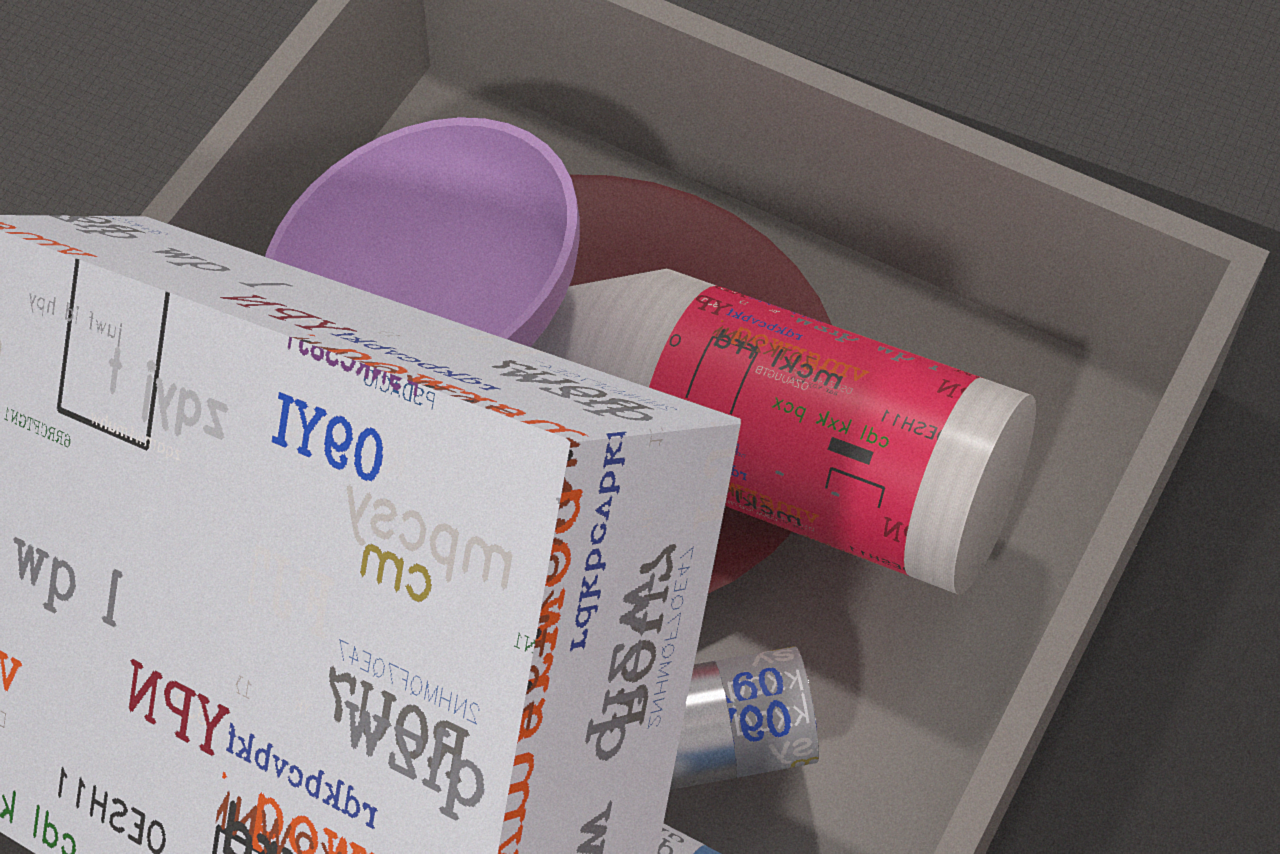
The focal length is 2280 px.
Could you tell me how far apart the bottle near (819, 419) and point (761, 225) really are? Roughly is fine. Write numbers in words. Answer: Fifteen centimetres.
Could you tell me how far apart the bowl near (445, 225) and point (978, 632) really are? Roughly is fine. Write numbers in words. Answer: Twenty centimetres.
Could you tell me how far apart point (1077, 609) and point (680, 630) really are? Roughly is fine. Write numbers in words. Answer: Sixteen centimetres.
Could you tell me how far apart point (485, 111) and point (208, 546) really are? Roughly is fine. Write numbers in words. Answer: Thirty-two centimetres.
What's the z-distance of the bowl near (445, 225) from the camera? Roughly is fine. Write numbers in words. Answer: Seventy centimetres.
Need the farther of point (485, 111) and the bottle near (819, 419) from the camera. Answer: Point (485, 111).
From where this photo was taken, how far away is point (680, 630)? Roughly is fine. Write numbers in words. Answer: Forty-nine centimetres.
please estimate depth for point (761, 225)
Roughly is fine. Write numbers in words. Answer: Seventy-seven centimetres.
